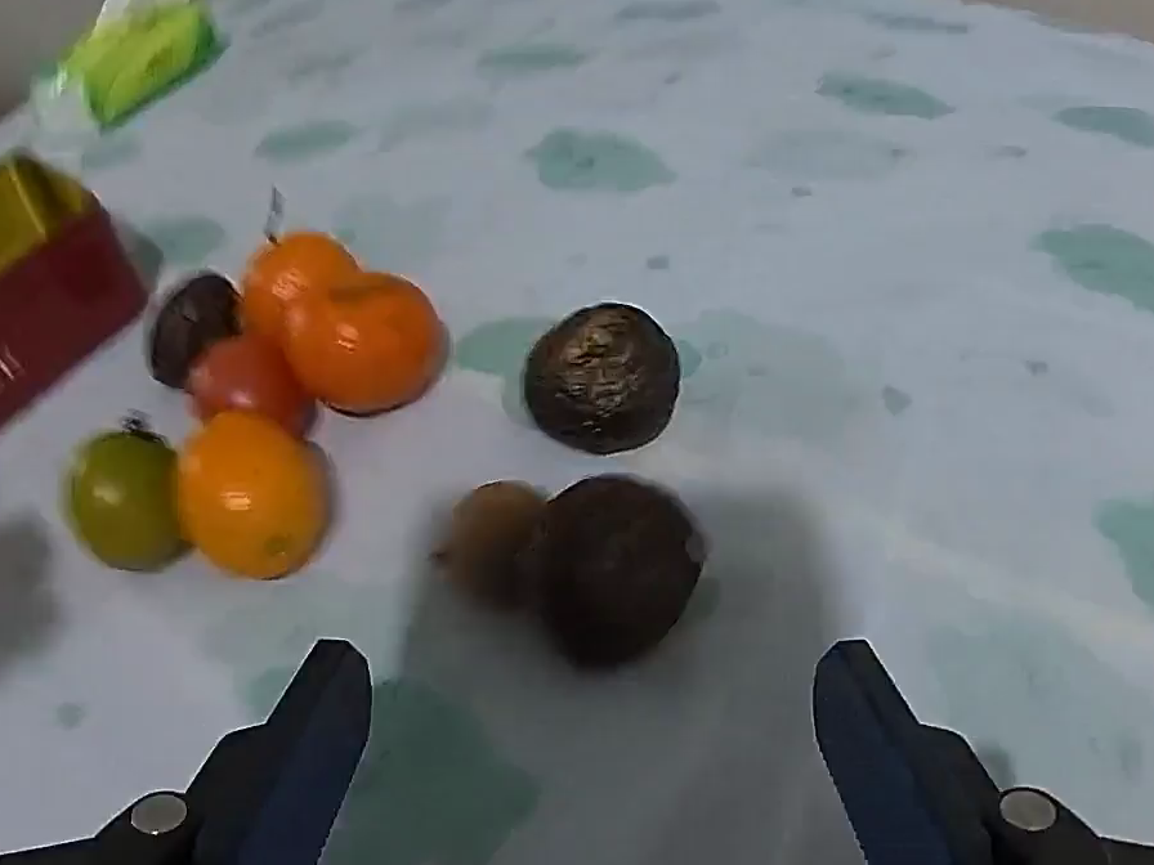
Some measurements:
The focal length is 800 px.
Input: For the oval orange fruit seen at <249, 487> to come late in a sideways sweep across the picture, which side should the sweep start on, left or right?
Output: Right.
Input: A tray lid slides in from the camera's right side. Which is hidden last: the oval orange fruit seen at <249, 487> or the dark brown fruit seen at <599, 371>?
Output: The oval orange fruit.
Input: In the horizontal range covered by the green tomato seen at <120, 475> and the dark brown fruit seen at <599, 371>, is the dark brown fruit seen at <599, 371> at the right or left end?
Output: Right.
Input: Which border of the frame, left or right, lies nearest the green tomato seen at <120, 475>?
Output: Left.
